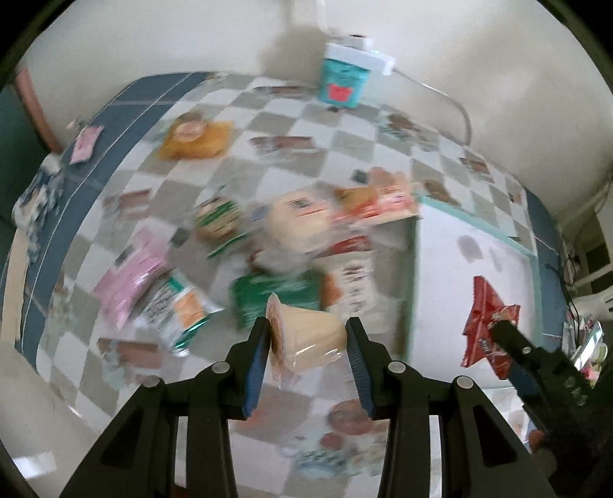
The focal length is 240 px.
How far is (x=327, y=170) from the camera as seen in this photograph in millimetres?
301

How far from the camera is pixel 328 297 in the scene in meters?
0.221

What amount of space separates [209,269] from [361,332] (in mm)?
185

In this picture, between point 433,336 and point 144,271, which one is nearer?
point 144,271

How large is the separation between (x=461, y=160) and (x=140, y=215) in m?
0.563

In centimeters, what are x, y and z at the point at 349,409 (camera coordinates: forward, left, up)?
(20.2, -4.4, -14.8)

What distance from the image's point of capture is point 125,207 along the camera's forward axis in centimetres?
24.6

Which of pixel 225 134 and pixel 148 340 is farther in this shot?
pixel 225 134

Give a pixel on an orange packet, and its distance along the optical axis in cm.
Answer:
(195, 140), 25.0 cm

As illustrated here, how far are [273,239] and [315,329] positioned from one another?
0.321ft

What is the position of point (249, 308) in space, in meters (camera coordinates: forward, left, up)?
(0.198, 0.049, -0.039)

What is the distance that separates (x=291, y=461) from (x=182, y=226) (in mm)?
284

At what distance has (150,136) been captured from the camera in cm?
29.3

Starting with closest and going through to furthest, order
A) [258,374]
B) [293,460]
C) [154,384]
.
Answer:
[154,384] → [258,374] → [293,460]

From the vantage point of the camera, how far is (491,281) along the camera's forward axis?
0.903 feet

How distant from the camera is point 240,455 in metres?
0.169

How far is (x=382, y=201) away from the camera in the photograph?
0.244 metres

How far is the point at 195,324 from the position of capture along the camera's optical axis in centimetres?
19.1
